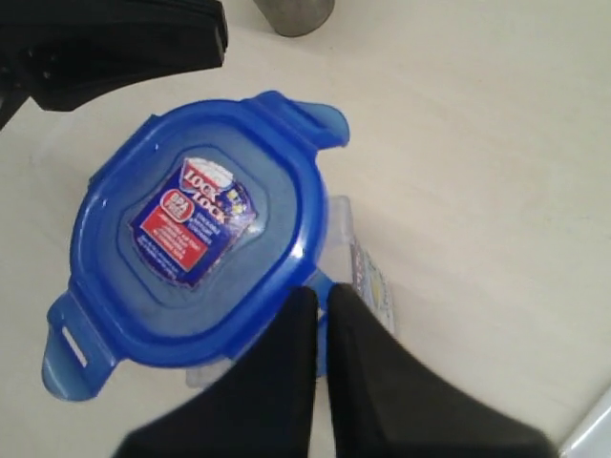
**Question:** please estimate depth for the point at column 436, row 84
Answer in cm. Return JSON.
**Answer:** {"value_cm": 33.9}

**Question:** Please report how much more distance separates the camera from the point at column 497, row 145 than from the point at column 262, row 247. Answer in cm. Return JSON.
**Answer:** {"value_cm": 16.8}

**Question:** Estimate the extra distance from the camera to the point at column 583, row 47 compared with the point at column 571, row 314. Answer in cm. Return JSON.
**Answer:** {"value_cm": 5.8}

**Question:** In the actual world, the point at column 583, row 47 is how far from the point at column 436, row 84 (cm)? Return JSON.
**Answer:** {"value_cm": 9.4}

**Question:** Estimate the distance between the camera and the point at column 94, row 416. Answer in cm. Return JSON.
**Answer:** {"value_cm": 32.8}

